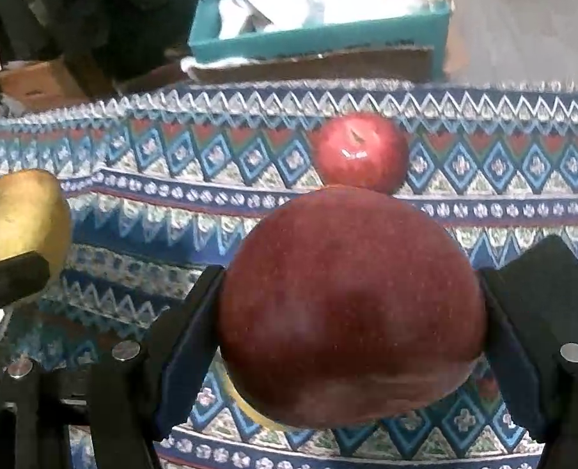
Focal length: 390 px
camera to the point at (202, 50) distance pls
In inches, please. About 18.6 in.
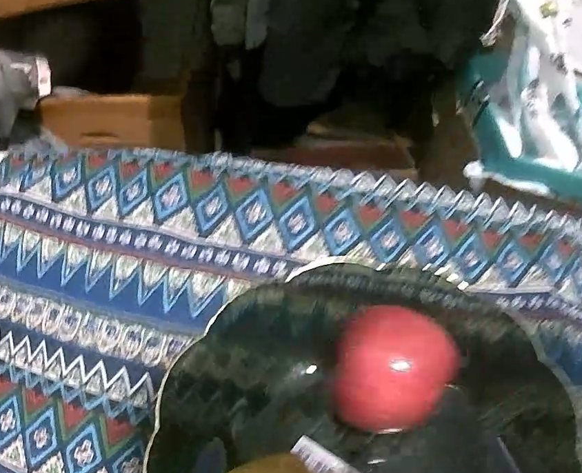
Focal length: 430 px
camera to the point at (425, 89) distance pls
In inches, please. About 23.6 in.
